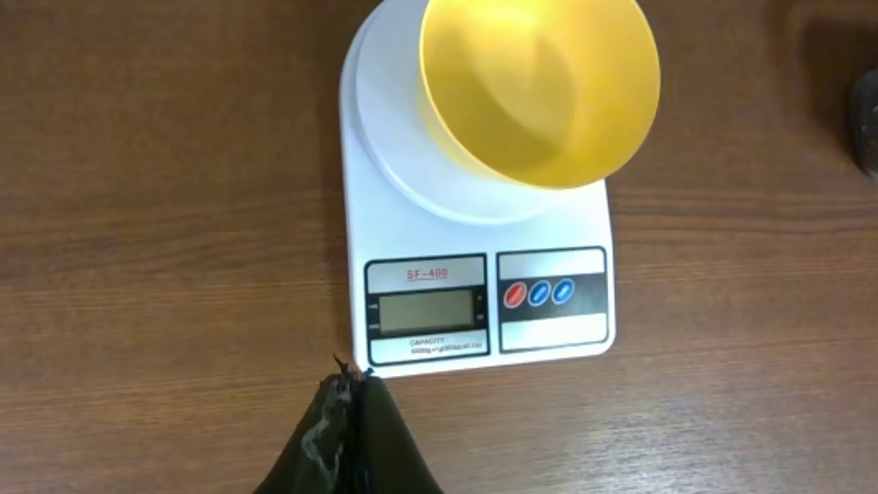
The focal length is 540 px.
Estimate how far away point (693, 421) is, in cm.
33.0
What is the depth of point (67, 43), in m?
0.289
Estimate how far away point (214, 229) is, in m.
0.290
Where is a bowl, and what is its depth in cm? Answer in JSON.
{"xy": [542, 63], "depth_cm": 29.2}
